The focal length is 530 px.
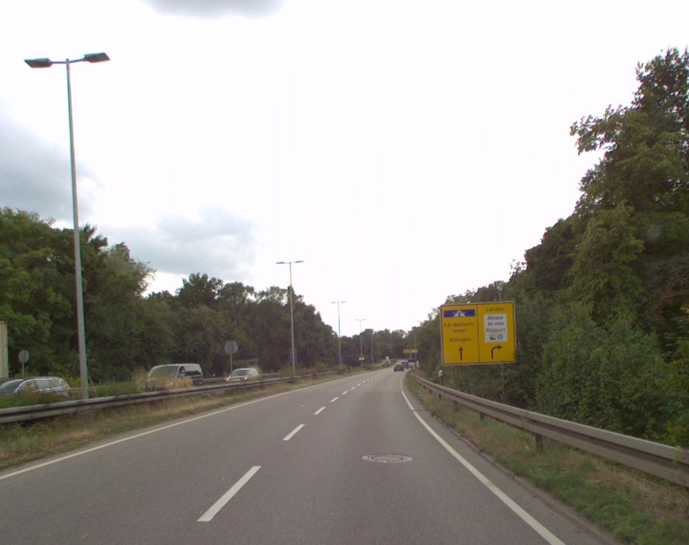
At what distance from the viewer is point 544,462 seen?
7126 millimetres

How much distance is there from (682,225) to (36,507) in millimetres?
24802

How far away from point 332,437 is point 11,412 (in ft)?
22.2

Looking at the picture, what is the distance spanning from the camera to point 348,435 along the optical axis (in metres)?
11.6

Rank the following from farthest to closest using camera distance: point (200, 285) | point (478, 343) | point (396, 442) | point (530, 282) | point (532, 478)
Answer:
point (200, 285) > point (530, 282) > point (478, 343) > point (396, 442) > point (532, 478)

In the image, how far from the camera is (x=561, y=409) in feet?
47.8

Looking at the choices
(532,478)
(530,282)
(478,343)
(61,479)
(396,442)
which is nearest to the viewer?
(532,478)

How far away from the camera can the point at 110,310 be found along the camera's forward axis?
46930mm

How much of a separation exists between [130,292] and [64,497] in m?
59.0

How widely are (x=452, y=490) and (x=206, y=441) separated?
6085mm

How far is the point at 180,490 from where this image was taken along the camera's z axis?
6.27 meters

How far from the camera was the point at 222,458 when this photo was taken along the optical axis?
8.59 m

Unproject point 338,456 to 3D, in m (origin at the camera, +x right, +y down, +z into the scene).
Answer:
(-0.11, 3.14, 8.73)

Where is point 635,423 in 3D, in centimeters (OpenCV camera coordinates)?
(730, 374, 1289)

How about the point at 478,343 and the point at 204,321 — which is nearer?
the point at 478,343

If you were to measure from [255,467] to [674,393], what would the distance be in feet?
30.9

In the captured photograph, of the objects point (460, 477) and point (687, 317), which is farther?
point (687, 317)

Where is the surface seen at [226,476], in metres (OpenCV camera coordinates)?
(-1.68, 2.84, 7.07)

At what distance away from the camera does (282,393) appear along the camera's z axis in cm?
2998

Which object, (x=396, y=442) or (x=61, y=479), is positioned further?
(x=396, y=442)

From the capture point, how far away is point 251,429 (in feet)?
42.0

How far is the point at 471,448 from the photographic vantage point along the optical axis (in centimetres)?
960

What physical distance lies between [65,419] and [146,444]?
396 cm
